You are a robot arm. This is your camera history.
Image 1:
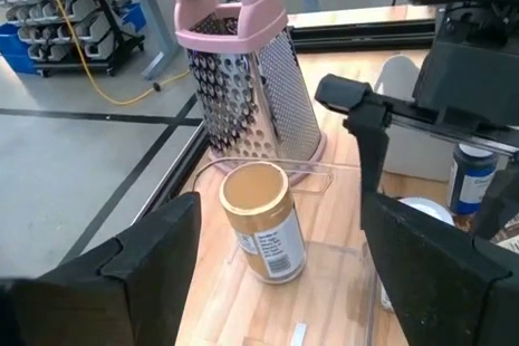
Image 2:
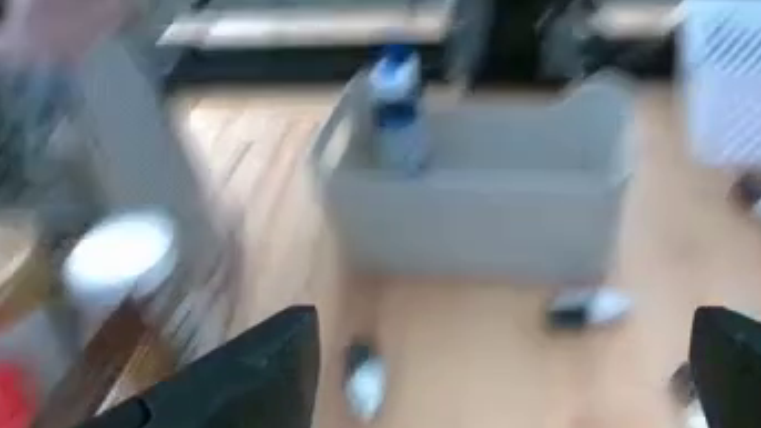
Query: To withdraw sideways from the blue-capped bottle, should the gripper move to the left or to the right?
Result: right
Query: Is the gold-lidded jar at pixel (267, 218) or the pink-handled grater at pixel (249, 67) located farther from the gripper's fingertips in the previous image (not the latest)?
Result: pink-handled grater
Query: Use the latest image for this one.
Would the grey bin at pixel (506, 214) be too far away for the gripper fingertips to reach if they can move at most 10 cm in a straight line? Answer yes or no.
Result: Yes
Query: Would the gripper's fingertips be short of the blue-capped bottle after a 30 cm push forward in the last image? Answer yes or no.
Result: Yes
